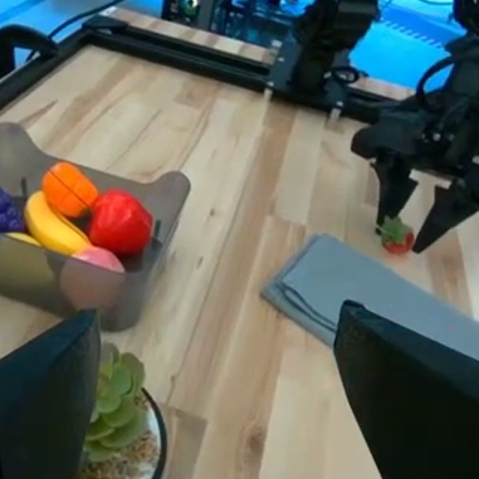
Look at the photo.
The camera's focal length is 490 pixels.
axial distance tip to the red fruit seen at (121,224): 31.0 centimeters
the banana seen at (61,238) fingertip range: 32.7 centimeters
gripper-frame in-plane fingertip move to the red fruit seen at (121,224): 5.4 centimeters left and 7.5 centimeters down
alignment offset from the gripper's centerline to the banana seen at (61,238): 10.5 centimeters left and 8.3 centimeters down
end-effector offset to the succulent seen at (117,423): 4.0 centimeters left, 12.9 centimeters down and 12.0 centimeters forward
